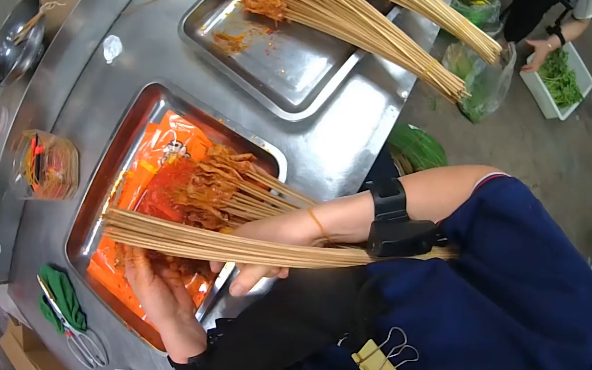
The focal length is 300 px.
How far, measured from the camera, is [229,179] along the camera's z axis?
1.334 feet

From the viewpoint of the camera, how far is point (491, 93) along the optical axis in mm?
930

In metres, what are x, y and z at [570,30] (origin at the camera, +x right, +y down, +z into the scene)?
(0.981, -0.498, 0.623)

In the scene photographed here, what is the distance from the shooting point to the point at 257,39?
0.463 metres

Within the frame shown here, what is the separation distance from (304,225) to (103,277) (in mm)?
421

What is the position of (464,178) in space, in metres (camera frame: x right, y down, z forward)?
(0.178, -0.001, 0.286)

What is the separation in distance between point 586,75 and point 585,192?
0.588m

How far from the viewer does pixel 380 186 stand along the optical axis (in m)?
0.302

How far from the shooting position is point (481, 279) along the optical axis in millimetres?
179

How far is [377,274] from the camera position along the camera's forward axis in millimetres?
247

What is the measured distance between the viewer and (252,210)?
40.3 cm

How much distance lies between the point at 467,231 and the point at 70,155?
0.635 m

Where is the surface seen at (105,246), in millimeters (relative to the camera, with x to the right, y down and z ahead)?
(-347, 125, 468)

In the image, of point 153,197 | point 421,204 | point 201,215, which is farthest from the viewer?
point 153,197

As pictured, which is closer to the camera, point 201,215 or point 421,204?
point 421,204

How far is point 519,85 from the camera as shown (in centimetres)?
97.2

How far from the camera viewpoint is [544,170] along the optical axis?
1.003 m

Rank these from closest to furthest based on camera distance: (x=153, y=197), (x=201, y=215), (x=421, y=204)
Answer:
(x=421, y=204) → (x=201, y=215) → (x=153, y=197)

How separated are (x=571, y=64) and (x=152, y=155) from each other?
1640 mm

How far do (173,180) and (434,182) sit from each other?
1.260 feet

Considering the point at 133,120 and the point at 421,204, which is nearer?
the point at 421,204

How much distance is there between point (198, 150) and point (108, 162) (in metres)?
0.173
